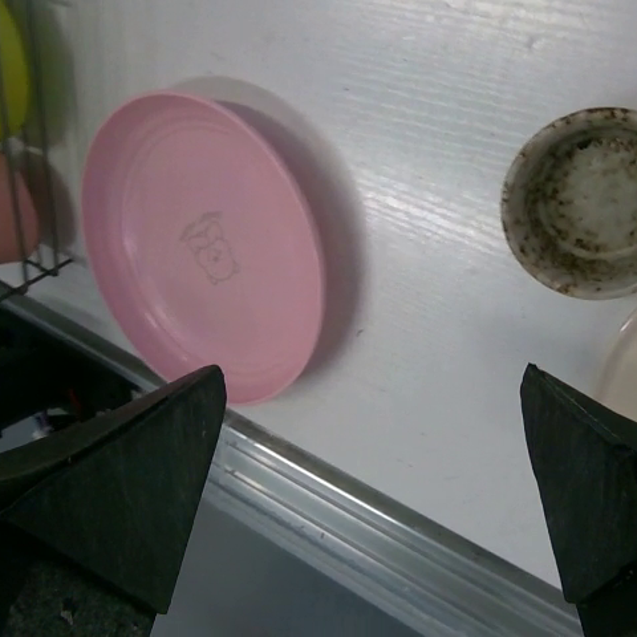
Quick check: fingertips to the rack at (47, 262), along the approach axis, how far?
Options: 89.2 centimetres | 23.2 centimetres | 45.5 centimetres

23.2 centimetres

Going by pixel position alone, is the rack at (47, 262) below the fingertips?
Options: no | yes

no

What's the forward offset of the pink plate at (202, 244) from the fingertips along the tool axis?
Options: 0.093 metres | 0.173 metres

0.173 metres

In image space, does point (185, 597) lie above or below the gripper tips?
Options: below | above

below

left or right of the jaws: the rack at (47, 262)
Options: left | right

left

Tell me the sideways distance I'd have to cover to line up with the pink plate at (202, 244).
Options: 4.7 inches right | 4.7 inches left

4.7 inches left

